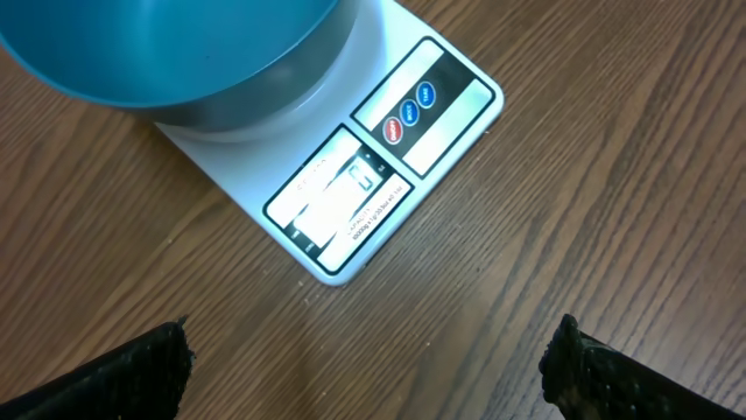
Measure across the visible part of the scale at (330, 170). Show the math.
Real size ~ 15.0 cm
Edges: (246, 212), (423, 23)
Size in pixels = sqrt((423 - 246)**2 + (212 - 23)**2) = 259 px
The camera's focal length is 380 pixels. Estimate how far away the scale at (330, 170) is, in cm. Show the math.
Depth = focal length * real size / size in pixels = 380 * 15.0 / 259 = 22.0 cm
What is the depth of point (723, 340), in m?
0.20
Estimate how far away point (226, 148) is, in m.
0.22
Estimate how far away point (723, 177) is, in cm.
21.4
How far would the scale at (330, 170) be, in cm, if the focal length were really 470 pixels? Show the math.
Depth = focal length * real size / size in pixels = 470 * 15.0 / 259 = 27.2 cm
